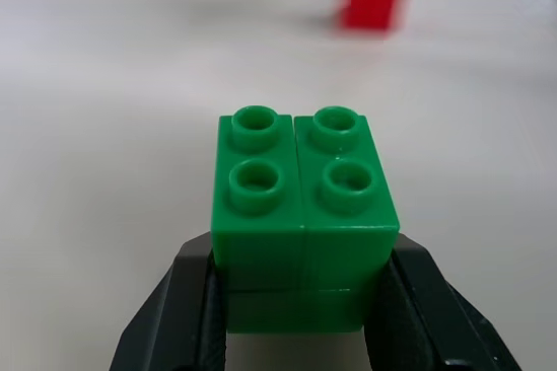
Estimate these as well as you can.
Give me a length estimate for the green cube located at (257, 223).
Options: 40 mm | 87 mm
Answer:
40 mm
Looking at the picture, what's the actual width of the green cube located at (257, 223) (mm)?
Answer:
16 mm
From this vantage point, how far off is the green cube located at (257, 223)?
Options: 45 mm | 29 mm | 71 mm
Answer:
71 mm
